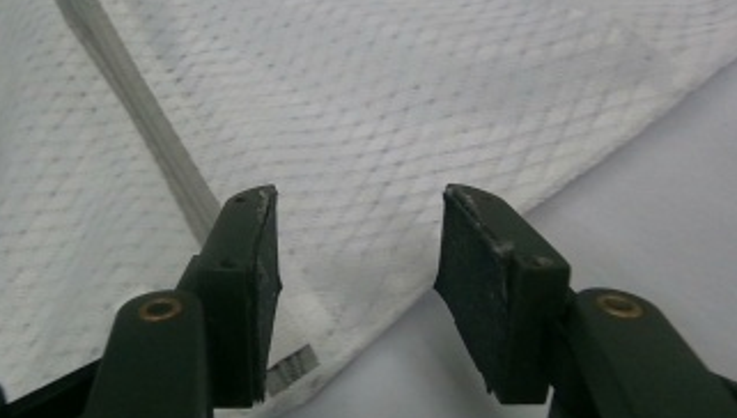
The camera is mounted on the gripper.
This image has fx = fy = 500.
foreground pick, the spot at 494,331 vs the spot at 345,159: The spot at 494,331
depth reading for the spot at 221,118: 6.5 inches
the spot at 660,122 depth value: 5.6 inches
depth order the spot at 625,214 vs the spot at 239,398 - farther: The spot at 625,214
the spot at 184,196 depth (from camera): 5.8 inches
